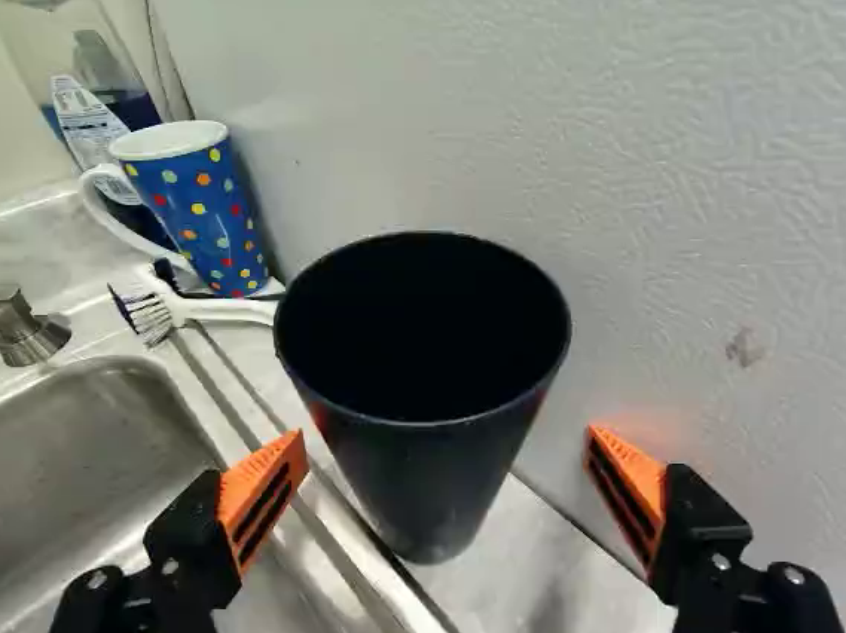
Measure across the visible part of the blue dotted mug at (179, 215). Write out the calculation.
True span ≈ 12.2 cm
Opposite edges: (116, 235), (244, 196)
Span in pixels = sqrt((244 - 116)^2 + (235 - 196)^2) = 134 px
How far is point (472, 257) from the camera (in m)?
0.138
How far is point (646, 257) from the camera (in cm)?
11.7
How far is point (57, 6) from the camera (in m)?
0.246
